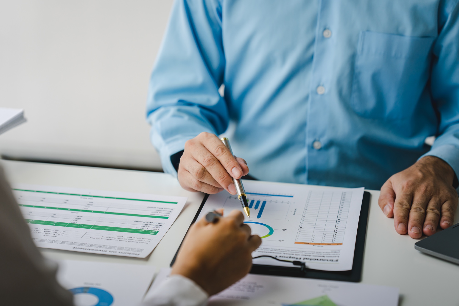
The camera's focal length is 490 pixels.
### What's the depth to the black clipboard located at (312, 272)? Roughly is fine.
0.58 m

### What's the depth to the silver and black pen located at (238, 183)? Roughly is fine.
0.70 m

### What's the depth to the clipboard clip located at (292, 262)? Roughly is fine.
0.60 m

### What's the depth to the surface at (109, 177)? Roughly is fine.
0.82 m

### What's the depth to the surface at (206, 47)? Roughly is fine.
0.95 m

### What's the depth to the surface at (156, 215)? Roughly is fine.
0.70 m

